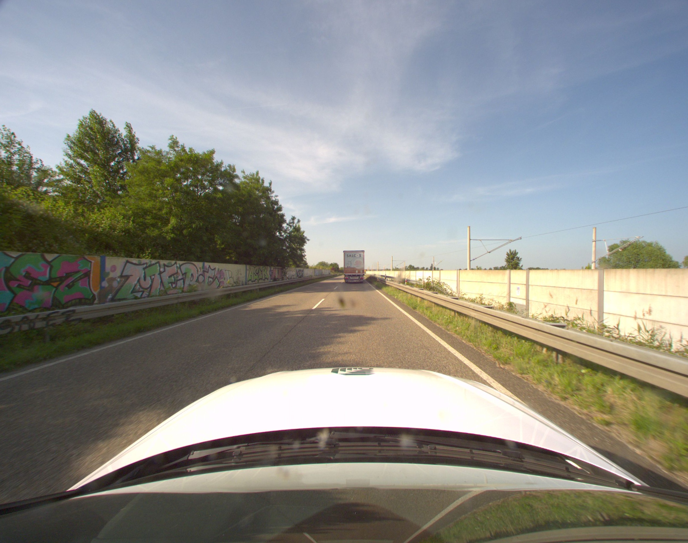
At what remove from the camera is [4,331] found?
193 inches

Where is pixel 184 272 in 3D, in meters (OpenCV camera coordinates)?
(-8.61, 0.13, 13.46)

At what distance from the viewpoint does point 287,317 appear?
852 cm

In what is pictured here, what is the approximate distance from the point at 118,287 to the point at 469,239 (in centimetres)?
2714

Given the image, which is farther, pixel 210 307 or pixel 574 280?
pixel 574 280

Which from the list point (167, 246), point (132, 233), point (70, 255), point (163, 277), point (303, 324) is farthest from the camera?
point (167, 246)

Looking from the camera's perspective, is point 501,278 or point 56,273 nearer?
point 56,273

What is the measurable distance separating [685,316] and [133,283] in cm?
2055

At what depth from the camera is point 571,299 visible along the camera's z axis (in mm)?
13706

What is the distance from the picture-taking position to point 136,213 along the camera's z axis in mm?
17405

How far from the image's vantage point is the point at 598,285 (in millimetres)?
12263

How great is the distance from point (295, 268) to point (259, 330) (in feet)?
107

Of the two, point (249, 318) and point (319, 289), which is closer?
point (249, 318)

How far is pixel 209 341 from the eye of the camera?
18.6 feet

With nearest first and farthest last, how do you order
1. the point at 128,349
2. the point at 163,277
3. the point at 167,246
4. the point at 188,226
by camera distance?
the point at 128,349 → the point at 163,277 → the point at 167,246 → the point at 188,226

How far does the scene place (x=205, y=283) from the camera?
15367 mm

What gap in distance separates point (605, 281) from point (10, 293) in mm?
21237

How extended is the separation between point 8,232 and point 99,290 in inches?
109

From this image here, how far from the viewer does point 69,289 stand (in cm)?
800

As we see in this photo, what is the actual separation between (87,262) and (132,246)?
6632 millimetres

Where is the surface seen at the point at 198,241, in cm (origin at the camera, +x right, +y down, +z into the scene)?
(-1065, -198, 1823)

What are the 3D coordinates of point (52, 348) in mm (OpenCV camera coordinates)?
(-5547, 1447, 4821)

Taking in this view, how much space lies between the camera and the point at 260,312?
9.65 meters
